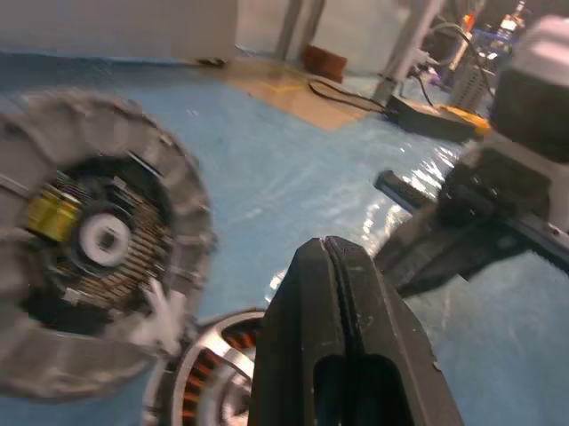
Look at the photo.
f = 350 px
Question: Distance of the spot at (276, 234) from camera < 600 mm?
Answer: Yep

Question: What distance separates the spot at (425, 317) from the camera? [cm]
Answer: Around 23.9 cm

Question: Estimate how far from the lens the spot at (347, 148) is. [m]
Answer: Around 0.511 m

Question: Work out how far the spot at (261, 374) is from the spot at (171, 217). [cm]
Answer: Around 8.1 cm

